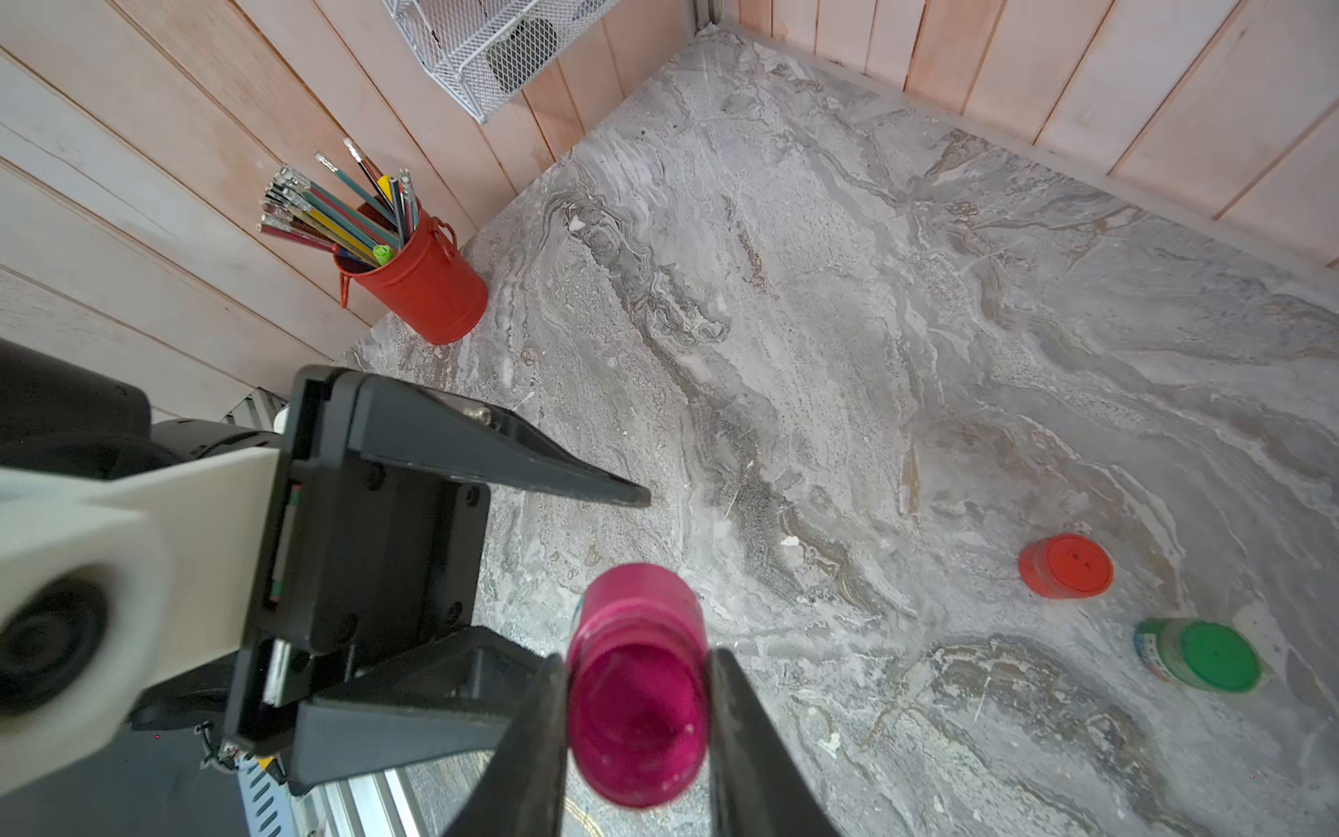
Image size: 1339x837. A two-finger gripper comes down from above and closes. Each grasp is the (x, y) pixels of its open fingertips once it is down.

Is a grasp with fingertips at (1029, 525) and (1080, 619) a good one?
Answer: Yes

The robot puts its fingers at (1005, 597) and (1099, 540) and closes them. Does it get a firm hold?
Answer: Yes

